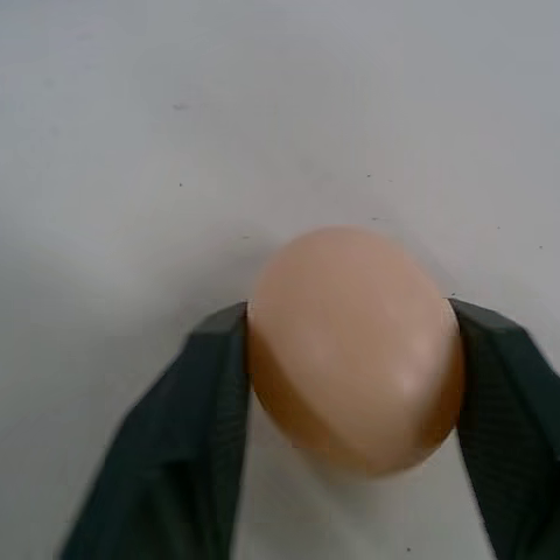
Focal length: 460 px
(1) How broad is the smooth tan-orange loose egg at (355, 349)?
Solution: Approximately 3.8 centimeters
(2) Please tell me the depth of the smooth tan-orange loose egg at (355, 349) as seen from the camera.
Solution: Approximately 7.6 centimeters
